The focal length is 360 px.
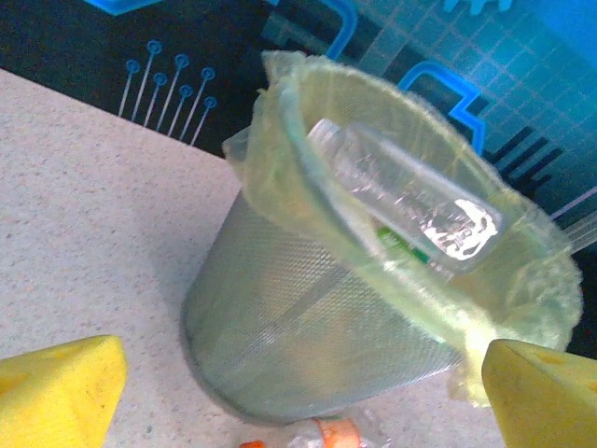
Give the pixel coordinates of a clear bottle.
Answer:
[401,201]

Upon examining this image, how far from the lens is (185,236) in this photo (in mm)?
467

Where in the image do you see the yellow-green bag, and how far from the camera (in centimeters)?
(522,280), 28.9 centimeters

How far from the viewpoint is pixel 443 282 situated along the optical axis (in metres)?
0.178

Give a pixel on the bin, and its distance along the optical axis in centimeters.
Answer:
[298,317], 24.1 centimeters

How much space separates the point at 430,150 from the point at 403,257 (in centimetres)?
23.7

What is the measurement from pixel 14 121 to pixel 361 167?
0.430m

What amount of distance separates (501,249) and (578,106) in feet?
1.308

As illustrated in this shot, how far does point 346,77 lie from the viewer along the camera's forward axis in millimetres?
316

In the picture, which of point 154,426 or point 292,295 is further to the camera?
point 154,426

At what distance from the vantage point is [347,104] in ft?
1.115

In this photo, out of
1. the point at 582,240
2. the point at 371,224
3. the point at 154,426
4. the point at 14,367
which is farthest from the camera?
the point at 582,240

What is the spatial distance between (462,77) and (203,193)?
411 millimetres

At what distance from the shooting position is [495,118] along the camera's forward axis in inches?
22.55

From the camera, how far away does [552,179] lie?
0.673 metres

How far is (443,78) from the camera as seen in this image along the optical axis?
0.521 metres

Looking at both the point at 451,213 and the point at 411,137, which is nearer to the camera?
the point at 451,213

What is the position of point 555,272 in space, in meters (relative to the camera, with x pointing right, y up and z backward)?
(0.200, -0.038, -0.280)

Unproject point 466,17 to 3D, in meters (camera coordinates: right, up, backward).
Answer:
(0.216, 0.265, -0.462)

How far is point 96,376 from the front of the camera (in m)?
0.083
